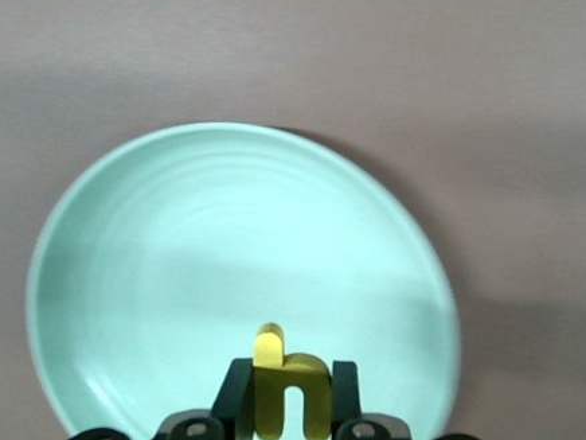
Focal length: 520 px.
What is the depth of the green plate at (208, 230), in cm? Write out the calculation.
Physical size ≈ 19.2 cm
Opposite edges: (29, 281), (448, 285)
Size in pixels = √((448 − 29)² + (285 − 281)²) = 419 px
Distance from the camera = focal length × physical size / size in pixels = 520 × 19.2 / 419 = 23.8 cm
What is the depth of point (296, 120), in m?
0.24
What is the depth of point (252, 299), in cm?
25.4
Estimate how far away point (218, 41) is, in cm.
23.7
